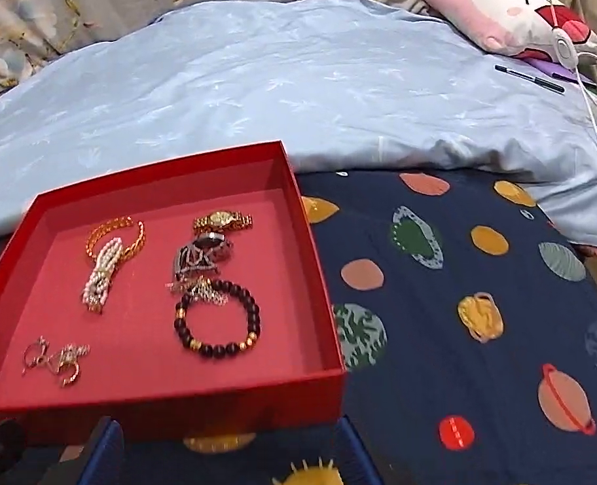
- I'm trying to figure out if point [304, 300] or point [436, 107] is closer to the camera. Which?
(A) point [436, 107]
(B) point [304, 300]
- B
- How far does the camera sit from point [169, 57]?
(A) 1.225m
(B) 0.748m
- B
- Camera distance of point [256, 120]?
(A) 0.958m
(B) 0.198m
(C) 0.436m
- C
- Find the distance between point [73, 161] and the camera.
(A) 0.410m
(B) 0.867m
(C) 0.282m
(D) 0.596m
- A
- Which is the more faraway one, point [564, 314] or point [338, 120]?
(A) point [564, 314]
(B) point [338, 120]
- B
